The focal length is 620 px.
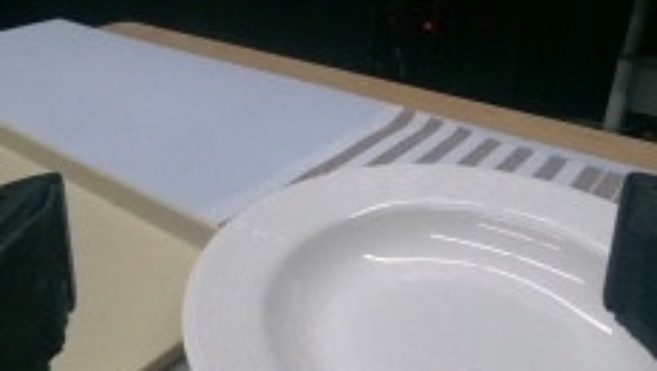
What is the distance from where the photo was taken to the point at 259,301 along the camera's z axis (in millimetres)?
244

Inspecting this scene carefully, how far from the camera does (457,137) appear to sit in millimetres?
450

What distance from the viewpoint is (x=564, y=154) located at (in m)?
0.43

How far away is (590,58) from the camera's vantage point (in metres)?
1.66

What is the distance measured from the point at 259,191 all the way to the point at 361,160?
3.05 inches

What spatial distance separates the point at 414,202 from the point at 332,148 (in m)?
0.13

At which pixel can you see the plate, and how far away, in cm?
(448, 332), 26.3 cm

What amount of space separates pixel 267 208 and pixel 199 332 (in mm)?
85

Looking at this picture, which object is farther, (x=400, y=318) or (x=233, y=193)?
(x=233, y=193)

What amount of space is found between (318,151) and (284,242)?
156mm

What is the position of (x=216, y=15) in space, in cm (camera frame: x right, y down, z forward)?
(-29.5, -44.7, 158.2)

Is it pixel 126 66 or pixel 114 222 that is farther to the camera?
pixel 126 66

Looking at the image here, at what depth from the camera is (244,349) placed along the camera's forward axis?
8.56 inches

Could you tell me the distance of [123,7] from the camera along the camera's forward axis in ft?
3.92

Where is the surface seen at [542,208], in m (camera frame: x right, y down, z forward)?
(0.102, 0.011, 0.303)

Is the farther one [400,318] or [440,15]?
[440,15]

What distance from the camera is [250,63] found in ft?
2.05

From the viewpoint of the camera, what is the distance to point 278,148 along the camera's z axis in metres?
0.42
